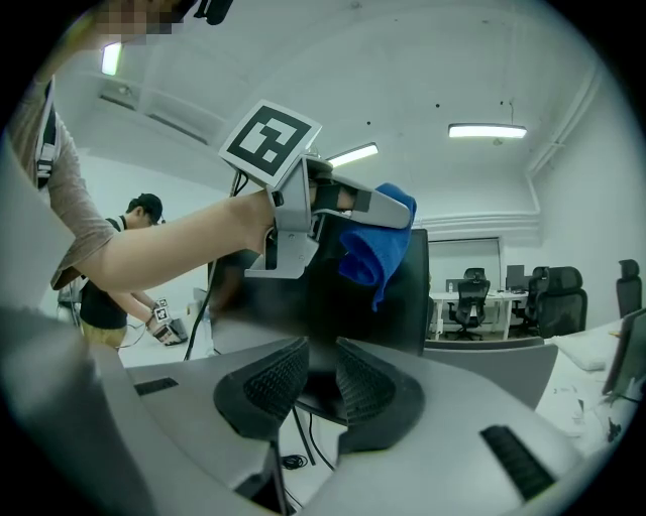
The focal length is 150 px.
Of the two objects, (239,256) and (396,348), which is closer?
(396,348)

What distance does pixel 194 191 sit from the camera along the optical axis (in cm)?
178.2

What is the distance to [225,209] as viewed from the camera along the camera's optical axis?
0.133m

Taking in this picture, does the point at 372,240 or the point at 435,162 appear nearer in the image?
the point at 372,240

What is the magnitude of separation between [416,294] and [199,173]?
10.080 feet

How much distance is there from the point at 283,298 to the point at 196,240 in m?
0.192

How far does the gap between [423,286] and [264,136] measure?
23.4cm

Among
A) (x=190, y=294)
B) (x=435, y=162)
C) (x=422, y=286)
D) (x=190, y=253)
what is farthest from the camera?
(x=435, y=162)

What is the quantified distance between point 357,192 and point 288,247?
80 mm

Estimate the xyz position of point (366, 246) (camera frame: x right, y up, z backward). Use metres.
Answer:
(0.044, 0.015, -0.151)

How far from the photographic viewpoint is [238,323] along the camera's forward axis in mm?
362

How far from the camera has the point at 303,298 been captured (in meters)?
0.264

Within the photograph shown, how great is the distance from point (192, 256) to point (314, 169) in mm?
149

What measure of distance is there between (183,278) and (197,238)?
7.430ft

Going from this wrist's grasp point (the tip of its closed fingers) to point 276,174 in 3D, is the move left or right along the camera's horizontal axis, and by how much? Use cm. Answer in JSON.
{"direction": "left", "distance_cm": 2.7}

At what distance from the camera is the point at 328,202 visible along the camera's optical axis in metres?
0.132

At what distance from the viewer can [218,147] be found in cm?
205.1

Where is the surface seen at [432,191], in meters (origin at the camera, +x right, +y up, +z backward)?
(2.238, 1.421, -2.571)

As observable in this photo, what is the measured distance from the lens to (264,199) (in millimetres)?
133

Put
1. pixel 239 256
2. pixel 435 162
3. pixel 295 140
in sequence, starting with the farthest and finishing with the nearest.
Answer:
pixel 435 162 → pixel 239 256 → pixel 295 140

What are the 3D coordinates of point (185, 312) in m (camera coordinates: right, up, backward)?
(-1.324, -0.498, -1.122)

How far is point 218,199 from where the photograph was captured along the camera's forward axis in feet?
6.999

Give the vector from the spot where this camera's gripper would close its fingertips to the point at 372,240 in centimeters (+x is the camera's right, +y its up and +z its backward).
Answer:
(5.6, 7.3, -3.8)

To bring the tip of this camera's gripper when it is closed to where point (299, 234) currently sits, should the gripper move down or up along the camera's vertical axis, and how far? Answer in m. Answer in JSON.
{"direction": "up", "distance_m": 0.077}

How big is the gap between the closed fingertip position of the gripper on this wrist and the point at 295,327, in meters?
0.185

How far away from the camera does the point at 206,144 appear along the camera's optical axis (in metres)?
1.933

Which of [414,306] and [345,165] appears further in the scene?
[345,165]
